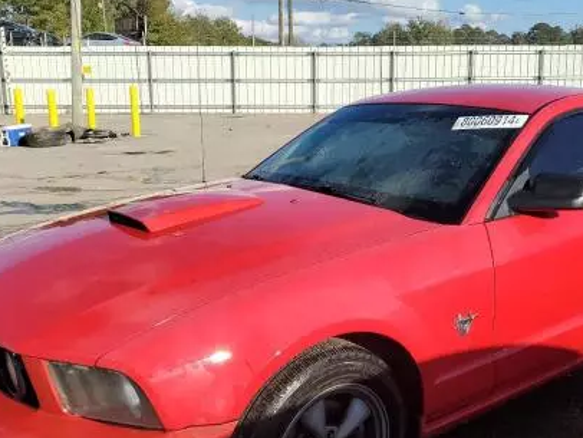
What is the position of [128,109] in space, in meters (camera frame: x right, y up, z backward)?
(-6.34, 4.25, -29.60)

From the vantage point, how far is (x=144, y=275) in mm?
2461

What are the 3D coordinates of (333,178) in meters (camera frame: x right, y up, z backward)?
(0.19, 0.18, -3.35)

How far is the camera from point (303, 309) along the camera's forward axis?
2304 millimetres

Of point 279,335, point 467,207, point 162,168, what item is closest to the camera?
point 279,335

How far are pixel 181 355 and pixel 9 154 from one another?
14555 mm

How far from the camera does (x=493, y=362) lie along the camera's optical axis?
2.85 m

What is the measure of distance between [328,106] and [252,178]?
25916mm

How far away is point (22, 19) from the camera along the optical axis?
63.5 meters

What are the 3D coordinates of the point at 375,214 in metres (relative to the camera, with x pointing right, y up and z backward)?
(0.33, 0.02, -2.87)

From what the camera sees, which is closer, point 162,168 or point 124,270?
point 124,270

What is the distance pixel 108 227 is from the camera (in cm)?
299

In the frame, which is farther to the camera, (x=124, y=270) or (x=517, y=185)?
(x=517, y=185)

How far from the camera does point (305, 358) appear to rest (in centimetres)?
230

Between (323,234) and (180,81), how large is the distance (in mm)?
27292

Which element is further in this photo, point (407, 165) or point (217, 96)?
point (217, 96)

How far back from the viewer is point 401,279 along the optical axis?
2.54 meters

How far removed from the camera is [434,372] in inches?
104

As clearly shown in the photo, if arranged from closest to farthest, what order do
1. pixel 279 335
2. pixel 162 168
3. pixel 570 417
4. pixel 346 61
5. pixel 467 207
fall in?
1. pixel 279 335
2. pixel 467 207
3. pixel 570 417
4. pixel 162 168
5. pixel 346 61

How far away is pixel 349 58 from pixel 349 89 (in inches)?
47.1

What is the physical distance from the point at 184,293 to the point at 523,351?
1479mm

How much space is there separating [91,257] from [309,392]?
37.2 inches

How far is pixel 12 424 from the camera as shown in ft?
7.38
